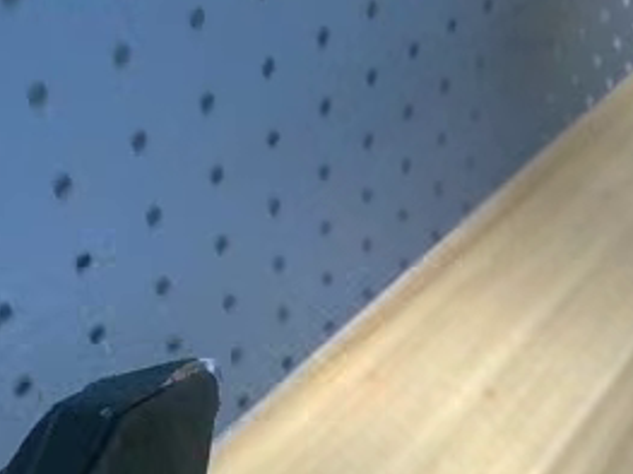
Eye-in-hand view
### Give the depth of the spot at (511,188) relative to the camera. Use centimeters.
45.2 centimeters

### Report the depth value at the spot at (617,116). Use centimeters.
50.6 centimeters

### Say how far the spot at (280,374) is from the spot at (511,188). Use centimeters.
16.0 centimeters

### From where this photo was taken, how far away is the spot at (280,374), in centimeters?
35.9 centimeters

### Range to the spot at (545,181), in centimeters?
45.8 centimeters

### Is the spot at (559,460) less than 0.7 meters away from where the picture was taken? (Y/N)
Y

